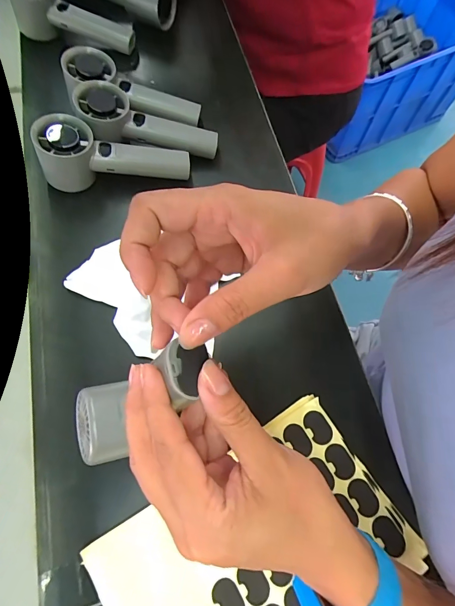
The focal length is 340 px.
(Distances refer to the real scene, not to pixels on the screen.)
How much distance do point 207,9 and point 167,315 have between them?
1.791 ft

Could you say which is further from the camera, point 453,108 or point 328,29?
point 453,108

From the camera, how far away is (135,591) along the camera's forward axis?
254 millimetres

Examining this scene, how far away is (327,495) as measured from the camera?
173mm

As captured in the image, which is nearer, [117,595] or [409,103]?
[117,595]

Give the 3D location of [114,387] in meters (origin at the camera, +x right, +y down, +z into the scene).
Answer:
(-0.088, 0.066, 0.267)

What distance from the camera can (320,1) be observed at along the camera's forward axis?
520 mm

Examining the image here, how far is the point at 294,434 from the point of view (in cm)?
30.5

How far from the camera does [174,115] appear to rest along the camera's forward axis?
1.366 ft

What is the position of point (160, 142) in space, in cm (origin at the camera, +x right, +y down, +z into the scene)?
(-7.7, -18.3, 39.0)

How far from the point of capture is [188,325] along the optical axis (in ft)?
0.534

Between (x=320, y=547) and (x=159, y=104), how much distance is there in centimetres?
44.5

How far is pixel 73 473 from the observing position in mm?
290

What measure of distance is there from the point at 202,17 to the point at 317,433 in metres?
0.582

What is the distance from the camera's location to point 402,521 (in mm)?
286

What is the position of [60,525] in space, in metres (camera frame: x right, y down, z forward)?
(-0.131, 0.175, 0.270)

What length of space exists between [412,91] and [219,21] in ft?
3.439

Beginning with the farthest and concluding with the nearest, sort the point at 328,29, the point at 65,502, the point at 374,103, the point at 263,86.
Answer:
the point at 374,103
the point at 263,86
the point at 328,29
the point at 65,502

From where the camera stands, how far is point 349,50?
24.75 inches

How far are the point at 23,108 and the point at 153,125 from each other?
18.4 cm

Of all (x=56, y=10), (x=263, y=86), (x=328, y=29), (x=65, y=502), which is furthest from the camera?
(x=263, y=86)

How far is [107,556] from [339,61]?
0.795 meters

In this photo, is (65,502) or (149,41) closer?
(65,502)
